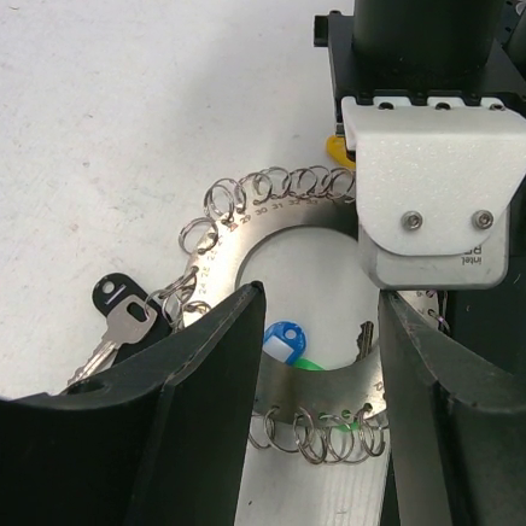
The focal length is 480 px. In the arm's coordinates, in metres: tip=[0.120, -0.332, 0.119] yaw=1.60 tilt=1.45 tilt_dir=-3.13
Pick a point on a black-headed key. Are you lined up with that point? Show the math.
Black-headed key: pixel (114, 297)
Spot straight below the gripper: (289, 384)
Error right in the image ≈ -0.093 m
Error up in the image ≈ 0.037 m
Image right, in the arm's axes = (cos(yaw), sin(yaw)) = (cos(1.60), sin(1.60)) = (-0.029, 1.000)
Image up, in the arm's axes = (-sin(yaw), cos(yaw)) = (-1.000, -0.029)
Move = error right × image right + error up × image up = -0.093 × (-0.029, 1.000) + 0.037 × (-1.000, -0.029) = (-0.034, -0.094) m
Target = tip + move = (0.120, -0.332) + (-0.034, -0.094) = (0.086, -0.426) m
Distance to move = √((-0.034)² + (-0.094)²) = 0.100 m
Lined up (within 0.02 m)? 0.100 ≥ 0.02, so no
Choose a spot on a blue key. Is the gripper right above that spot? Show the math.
Blue key: pixel (284, 340)
Spot straight below the gripper: (289, 384)
Error right in the image ≈ -0.004 m
Error up in the image ≈ 0.022 m
Image right, in the arm's axes = (cos(yaw), sin(yaw)) = (cos(1.60), sin(1.60)) = (-0.029, 1.000)
Image up, in the arm's axes = (-sin(yaw), cos(yaw)) = (-1.000, -0.029)
Move = error right × image right + error up × image up = -0.004 × (-0.029, 1.000) + 0.022 × (-1.000, -0.029) = (-0.022, -0.005) m
Target = tip + move = (0.120, -0.332) + (-0.022, -0.005) = (0.098, -0.337) m
Distance to move = √((-0.022)² + (-0.005)²) = 0.023 m
Lined up (within 0.02 m)? 0.023 ≥ 0.02, so no
